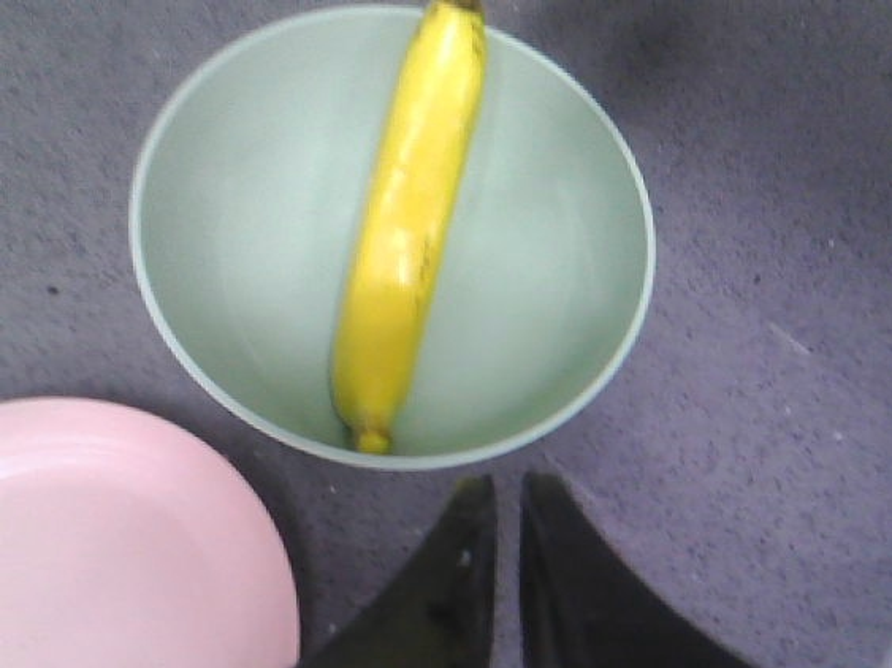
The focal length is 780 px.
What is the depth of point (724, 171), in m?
0.455
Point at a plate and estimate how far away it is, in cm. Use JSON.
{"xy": [111, 588], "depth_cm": 30.7}
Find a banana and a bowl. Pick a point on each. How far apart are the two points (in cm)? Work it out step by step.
Banana: at (409, 222), depth ≈ 33.0 cm
Bowl: at (240, 208), depth ≈ 33.8 cm
Gap across the image ≈ 7.4 cm
Depth gap = 33.8 - 33.0 = 0.8 cm
Straight-line distance = sqrt(gap across the image^2 + depth gap^2) = sqrt(7.4^2 + 0.8^2) = 7.4 cm
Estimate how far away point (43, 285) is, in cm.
34.9
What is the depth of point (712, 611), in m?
0.360
